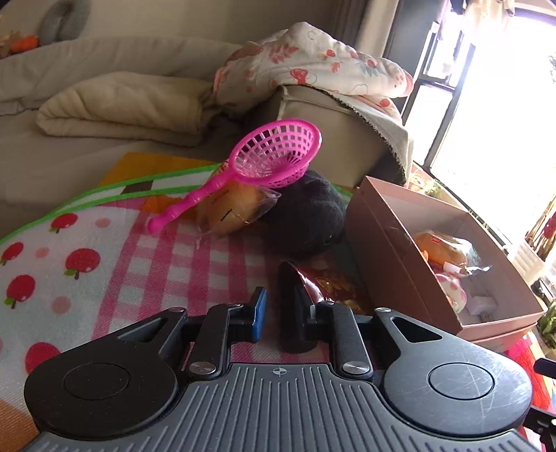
Along the camera's viewing axis, the folded blanket at (122, 104) is 43 cm out.
Comparing the floral quilt at (313, 63) and the wrapped bun at (233, 212), the smaller distance from the camera belongs to the wrapped bun.
Going straight from the pink toy strainer at (278, 153) to the black cloth at (306, 216) covers 7 cm.
